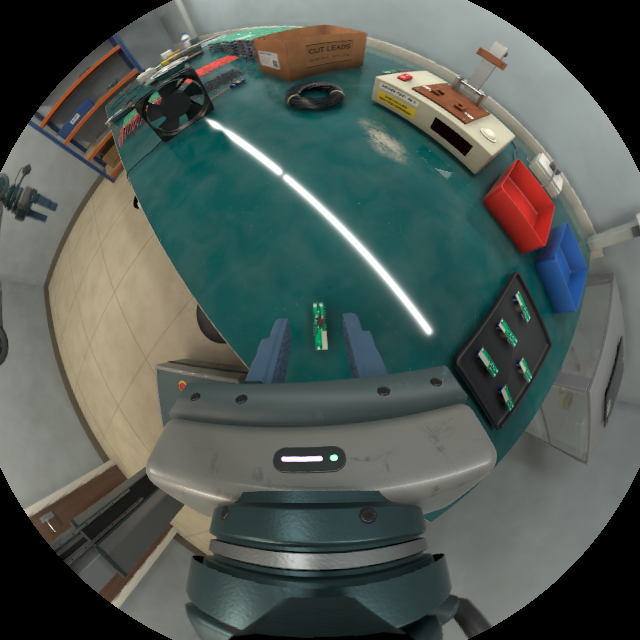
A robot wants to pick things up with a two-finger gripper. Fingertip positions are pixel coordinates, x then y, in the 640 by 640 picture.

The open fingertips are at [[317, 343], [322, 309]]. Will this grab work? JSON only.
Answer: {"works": false, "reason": "too_narrow"}

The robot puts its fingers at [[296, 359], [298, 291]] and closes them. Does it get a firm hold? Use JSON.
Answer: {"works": false, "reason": "misses"}

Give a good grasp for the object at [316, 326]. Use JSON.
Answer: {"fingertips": [[303, 326], [337, 325]]}

